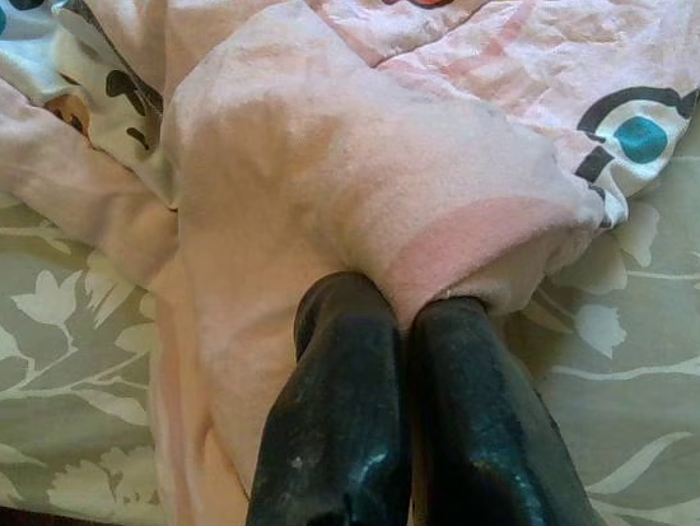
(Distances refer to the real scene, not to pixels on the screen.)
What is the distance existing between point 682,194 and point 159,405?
226mm

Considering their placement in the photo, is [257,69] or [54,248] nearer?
[257,69]

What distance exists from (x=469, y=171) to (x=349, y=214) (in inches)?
0.92

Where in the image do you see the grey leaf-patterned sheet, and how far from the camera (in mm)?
(673, 394), 189 mm

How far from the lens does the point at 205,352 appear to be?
5.56 inches

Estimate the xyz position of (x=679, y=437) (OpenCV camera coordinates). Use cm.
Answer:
(12.4, 6.6, 18.5)

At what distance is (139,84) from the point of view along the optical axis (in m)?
0.215

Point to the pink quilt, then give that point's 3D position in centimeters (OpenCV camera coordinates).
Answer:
(381, 153), at (0.6, -2.1, 9.9)

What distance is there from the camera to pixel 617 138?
0.209 m

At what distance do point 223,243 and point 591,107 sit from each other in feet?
0.538

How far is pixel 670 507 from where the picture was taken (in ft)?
0.589

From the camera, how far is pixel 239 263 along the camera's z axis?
14.1cm

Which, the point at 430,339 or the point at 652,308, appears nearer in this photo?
the point at 430,339

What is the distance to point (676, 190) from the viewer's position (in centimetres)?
21.2

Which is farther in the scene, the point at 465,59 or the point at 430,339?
the point at 465,59

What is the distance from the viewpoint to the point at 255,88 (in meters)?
0.139

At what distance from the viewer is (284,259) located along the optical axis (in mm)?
126

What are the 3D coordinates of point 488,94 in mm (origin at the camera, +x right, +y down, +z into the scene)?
(58, -71, 215)

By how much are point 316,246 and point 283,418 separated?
0.186ft
